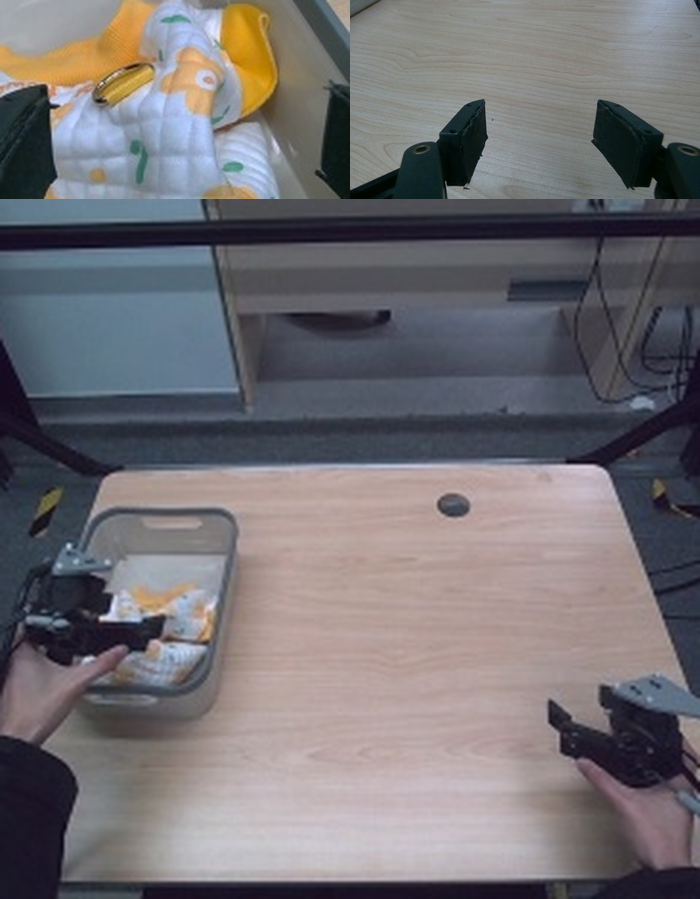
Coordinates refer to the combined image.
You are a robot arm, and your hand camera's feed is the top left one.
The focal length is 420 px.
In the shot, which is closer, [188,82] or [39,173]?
[39,173]

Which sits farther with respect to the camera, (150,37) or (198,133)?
(150,37)

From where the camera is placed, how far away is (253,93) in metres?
0.204

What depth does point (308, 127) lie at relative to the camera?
0.644ft

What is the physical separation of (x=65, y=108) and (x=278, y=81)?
0.104 m

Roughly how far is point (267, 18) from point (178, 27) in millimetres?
51

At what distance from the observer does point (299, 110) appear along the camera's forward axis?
19.9cm

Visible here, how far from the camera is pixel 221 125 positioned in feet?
0.614

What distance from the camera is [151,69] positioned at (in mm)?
149

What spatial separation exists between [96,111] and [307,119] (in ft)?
0.328

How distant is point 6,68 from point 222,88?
0.114m

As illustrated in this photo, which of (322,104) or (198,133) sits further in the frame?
(322,104)

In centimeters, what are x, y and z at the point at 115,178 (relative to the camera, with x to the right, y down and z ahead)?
(-2.2, 2.8, 14.9)

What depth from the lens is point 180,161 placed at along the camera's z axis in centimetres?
12.6

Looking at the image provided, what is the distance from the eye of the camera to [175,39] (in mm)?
159

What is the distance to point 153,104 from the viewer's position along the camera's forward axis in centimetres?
13.6

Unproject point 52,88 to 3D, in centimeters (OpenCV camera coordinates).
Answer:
(-5.7, -0.5, 19.0)

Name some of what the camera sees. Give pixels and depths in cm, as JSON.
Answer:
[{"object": "crumpled white quilted cloth", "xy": [161, 193], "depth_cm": 12.8}]
